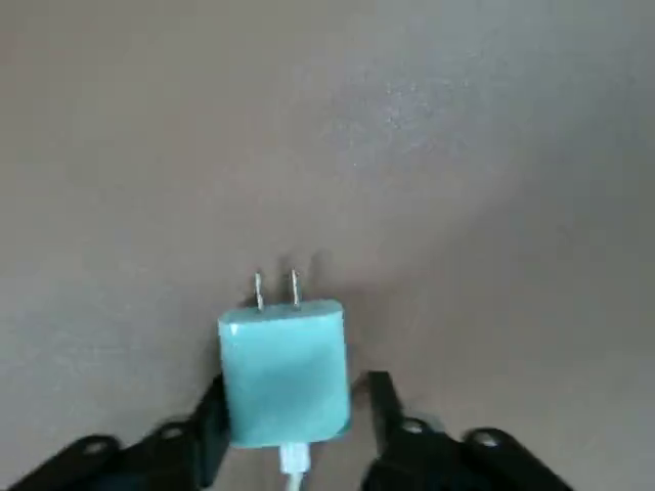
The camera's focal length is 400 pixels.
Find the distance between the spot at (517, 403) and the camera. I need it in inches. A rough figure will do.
Around 6 inches.
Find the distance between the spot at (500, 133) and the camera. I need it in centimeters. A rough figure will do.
It's 16 centimeters away.
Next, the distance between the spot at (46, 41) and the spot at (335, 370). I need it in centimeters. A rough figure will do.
The distance is about 16 centimeters.
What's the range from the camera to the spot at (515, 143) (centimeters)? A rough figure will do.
The camera is 16 centimeters from the spot at (515, 143).
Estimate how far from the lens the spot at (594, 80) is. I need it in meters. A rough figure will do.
That's 0.16 meters.
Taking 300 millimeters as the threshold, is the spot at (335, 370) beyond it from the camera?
no
